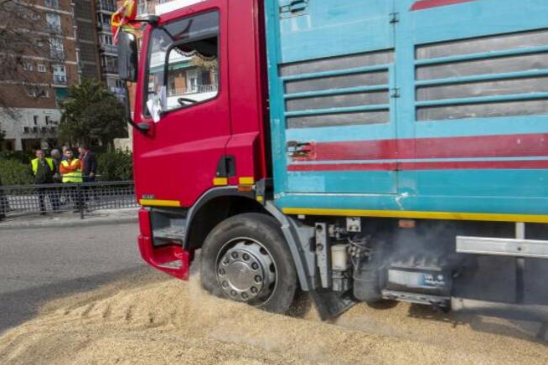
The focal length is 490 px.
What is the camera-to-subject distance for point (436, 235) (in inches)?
132

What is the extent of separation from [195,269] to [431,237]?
124 inches

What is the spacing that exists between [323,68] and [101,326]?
9.33ft

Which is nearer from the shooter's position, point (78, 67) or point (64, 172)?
point (64, 172)

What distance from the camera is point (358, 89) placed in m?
3.34

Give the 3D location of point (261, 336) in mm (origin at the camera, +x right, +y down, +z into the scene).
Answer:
(-83, 1193, 3803)

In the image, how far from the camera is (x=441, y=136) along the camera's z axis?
300 centimetres

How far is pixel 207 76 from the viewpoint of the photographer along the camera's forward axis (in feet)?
14.9

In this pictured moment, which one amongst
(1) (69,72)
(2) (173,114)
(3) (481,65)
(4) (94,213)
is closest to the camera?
(3) (481,65)

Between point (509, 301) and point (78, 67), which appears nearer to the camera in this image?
point (509, 301)

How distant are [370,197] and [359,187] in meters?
0.11

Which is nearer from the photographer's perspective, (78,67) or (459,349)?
(459,349)

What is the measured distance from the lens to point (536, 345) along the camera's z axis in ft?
11.0

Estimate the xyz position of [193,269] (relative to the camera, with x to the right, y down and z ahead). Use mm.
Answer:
(-878, 999, 5712)

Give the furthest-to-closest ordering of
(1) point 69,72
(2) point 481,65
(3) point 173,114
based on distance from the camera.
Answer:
(1) point 69,72 → (3) point 173,114 → (2) point 481,65

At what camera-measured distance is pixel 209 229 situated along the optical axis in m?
4.76

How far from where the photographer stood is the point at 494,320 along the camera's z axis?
3760 millimetres

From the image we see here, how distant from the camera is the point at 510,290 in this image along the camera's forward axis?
10.4 ft

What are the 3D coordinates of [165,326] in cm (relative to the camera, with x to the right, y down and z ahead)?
(-92, 125, 438)

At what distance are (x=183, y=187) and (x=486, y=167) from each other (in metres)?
2.71

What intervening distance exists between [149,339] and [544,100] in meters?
3.11

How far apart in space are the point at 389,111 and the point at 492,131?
0.69 metres

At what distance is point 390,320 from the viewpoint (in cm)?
405
